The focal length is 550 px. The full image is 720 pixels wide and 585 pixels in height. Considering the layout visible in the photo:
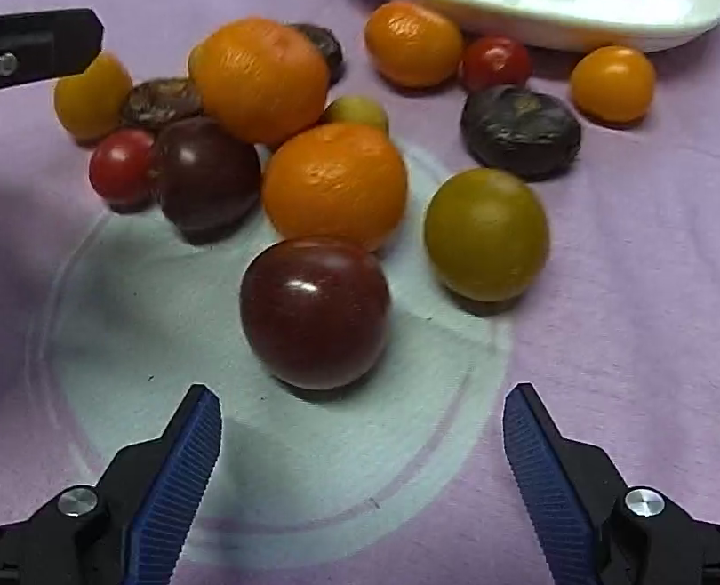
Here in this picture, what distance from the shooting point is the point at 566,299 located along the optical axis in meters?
0.17

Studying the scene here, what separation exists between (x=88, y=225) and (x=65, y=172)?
40 mm

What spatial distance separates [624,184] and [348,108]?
0.367 ft

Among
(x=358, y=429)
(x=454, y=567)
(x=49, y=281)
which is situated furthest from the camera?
(x=49, y=281)

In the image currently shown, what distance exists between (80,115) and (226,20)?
11.2 cm

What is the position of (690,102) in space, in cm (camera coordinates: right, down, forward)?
(16.5, -9.2, 22.5)

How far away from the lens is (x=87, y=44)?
122 mm

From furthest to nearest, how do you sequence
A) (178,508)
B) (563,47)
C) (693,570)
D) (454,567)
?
(563,47), (454,567), (178,508), (693,570)

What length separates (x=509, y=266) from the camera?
0.15m

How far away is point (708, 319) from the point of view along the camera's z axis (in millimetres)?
160

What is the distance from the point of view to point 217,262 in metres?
0.18

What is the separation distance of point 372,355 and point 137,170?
0.373 ft

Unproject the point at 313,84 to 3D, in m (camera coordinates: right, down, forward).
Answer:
(-0.015, -0.065, 0.162)

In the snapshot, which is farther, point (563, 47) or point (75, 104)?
point (563, 47)

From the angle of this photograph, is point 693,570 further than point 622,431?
No

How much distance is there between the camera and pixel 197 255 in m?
0.18

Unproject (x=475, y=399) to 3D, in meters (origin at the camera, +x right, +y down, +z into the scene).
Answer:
(0.032, 0.031, 0.151)

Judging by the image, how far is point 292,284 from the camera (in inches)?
5.22

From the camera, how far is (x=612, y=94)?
20.4 centimetres

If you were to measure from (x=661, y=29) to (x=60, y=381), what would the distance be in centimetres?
28.2

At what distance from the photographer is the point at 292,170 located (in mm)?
159

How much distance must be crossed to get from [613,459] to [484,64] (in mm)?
159
